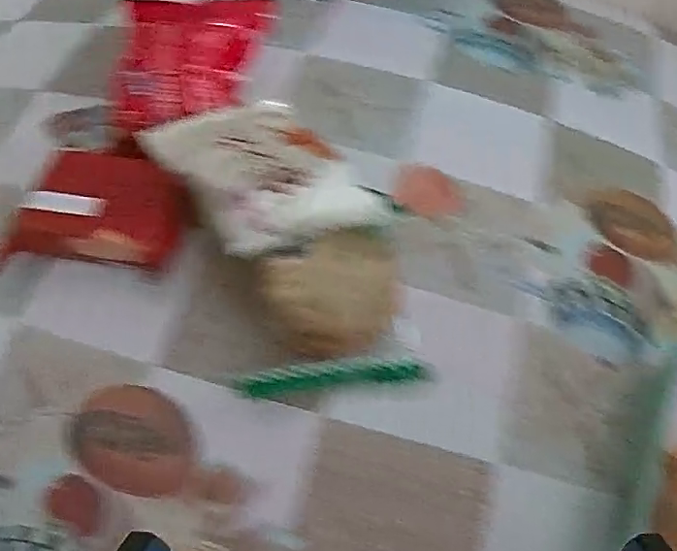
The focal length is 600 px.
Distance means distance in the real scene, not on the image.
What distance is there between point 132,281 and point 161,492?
0.284 ft

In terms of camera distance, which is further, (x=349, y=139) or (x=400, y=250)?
(x=349, y=139)

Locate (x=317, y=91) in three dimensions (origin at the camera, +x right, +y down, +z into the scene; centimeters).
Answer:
(-1.2, -9.4, 29.3)

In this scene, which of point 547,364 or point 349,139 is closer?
point 547,364

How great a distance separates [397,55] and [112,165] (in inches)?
6.50

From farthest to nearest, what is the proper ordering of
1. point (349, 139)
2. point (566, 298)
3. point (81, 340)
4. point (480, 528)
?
point (349, 139) → point (566, 298) → point (81, 340) → point (480, 528)

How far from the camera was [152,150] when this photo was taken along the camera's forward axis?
9.04 inches

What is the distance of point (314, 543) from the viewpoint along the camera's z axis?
18.8cm

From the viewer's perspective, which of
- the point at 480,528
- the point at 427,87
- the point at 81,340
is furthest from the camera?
the point at 427,87

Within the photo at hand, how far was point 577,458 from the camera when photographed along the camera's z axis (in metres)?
0.207

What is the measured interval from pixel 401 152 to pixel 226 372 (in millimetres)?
130

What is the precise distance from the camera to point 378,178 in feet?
0.872

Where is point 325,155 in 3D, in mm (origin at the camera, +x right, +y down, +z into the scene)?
(-5, -45, 221)

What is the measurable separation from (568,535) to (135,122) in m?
0.241

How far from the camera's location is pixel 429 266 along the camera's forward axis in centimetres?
24.5

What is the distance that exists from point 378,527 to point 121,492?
93mm

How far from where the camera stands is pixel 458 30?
33.0cm

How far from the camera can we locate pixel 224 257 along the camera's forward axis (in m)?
0.242

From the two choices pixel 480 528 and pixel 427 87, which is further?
pixel 427 87

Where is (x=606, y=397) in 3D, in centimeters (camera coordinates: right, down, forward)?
(10.8, 4.7, 22.0)

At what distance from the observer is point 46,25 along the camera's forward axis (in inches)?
12.67

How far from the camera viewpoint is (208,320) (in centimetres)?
22.8

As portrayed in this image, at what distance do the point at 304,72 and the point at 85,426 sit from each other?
20.2 cm
